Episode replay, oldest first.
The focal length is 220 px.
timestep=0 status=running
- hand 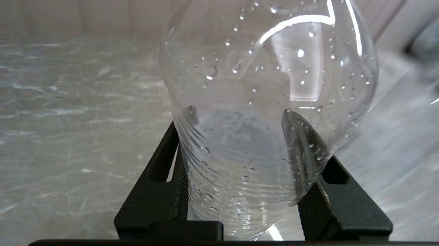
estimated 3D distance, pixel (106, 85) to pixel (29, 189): 13.5 cm
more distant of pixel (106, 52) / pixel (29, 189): Pixel (106, 52)
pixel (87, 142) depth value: 19.8 cm
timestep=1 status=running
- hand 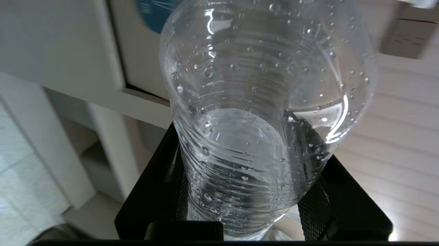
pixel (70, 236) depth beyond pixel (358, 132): 27.0 cm
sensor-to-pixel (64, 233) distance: 95.9 cm
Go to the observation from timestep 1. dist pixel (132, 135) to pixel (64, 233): 73.4 cm
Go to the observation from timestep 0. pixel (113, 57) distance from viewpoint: 29.9 cm
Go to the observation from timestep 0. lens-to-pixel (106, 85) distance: 25.7 cm
